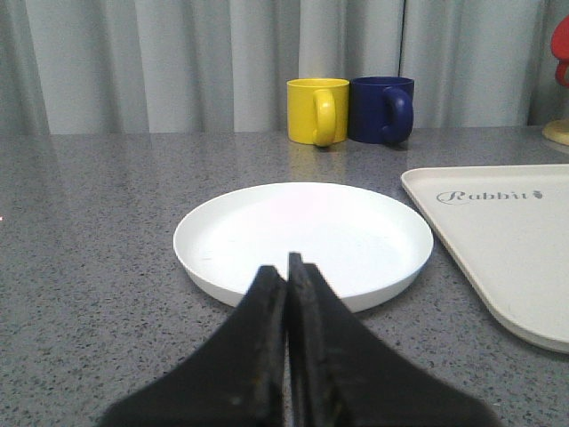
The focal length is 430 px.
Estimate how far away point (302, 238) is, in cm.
34.9
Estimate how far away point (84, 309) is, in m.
0.27
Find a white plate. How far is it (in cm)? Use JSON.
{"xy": [302, 238], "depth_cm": 34.9}
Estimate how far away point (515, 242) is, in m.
0.33
